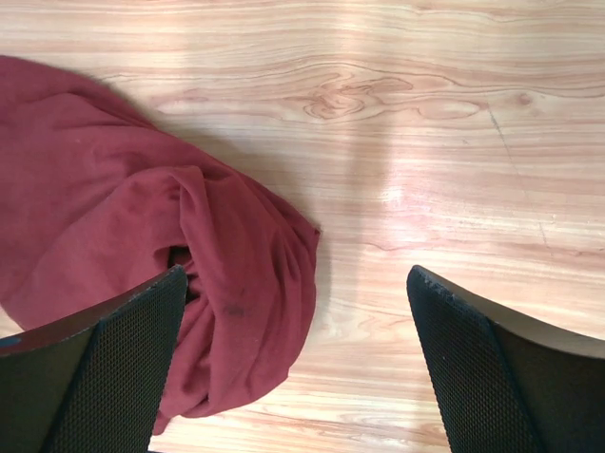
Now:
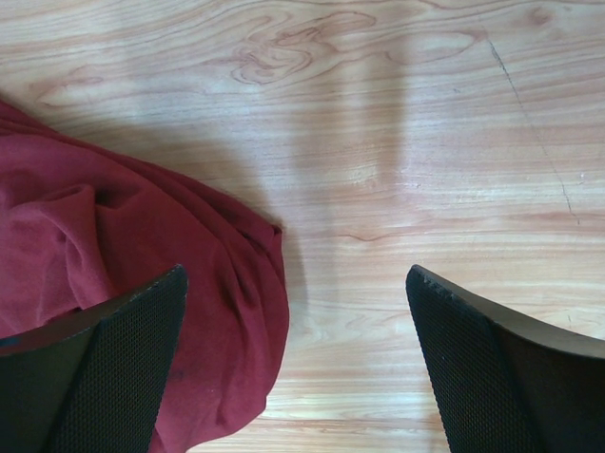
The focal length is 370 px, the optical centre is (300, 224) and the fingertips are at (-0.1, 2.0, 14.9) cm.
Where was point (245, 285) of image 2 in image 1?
[291, 263]
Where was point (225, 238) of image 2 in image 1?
[281, 226]
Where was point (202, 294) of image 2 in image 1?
[263, 259]
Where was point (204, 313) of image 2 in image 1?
[263, 274]
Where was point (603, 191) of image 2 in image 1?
[570, 231]
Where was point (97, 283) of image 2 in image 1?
[205, 225]
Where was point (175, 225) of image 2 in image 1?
[252, 204]
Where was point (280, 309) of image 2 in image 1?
[310, 293]
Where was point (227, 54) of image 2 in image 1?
[304, 94]
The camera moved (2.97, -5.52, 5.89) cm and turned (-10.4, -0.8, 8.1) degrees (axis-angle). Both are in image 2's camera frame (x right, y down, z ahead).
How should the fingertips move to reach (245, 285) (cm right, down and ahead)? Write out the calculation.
In image 1: (291, 263)
Lens distortion: small
Corrected for the turn = (291, 263) rotated by (10.4, 0.8, -8.1) degrees = (297, 196)
Shift in y = 196 - 285 = -89 px
Pixels from centre = 196 - 224 = -28 px
Depth = (focal length * move down - pixels from centre * move ahead) / shift = (370 * (-5.52) - (-28) * 5.89) / (-89) = (-2042.4 - (-164.92)) / (-89) = -1877.48 / (-89) = 21.1 cm
Right of the camera = (x - centre x) * depth / focal length = (245 - 300) * 21.1 / 370 = -3.1 cm
Down from the camera = (y - centre y) * depth / focal length = (285 - 224) * 21.1 / 370 = 3.5 cm
Offset = (right, down, depth) - fingertips = (-3.1, 3.5, 21.1) - (-0.1, 2.0, 14.9) = (-3.0, 1.5, 6.2) cm
Would closing now pinch that exact spot? no
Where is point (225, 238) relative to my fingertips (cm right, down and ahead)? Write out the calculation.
In image 1: (281, 226)
Lens distortion: small
Corrected for the turn = (281, 226) rotated by (10.4, 0.8, -8.1) degrees = (282, 161)
Shift in y = 161 - 238 = -77 px
Pixels from centre = 161 - 224 = -63 px
Depth = (focal length * move down - pixels from centre * move ahead) / shift = (370 * (-5.52) - (-63) * 5.89) / (-77) = (-2042.4 - (-371.07)) / (-77) = -1671.33 / (-77) = 21.7 cm
Right of the camera = (x - centre x) * depth / focal length = (225 - 300) * 21.7 / 370 = -4.4 cm
Down from the camera = (y - centre y) * depth / focal length = (238 - 224) * 21.7 / 370 = 0.8 cm
Offset = (right, down, depth) - fingertips = (-4.4, 0.8, 21.7) - (-0.1, 2.0, 14.9) = (-4.3, -1.2, 6.8) cm
Would closing now pinch that exact spot? no
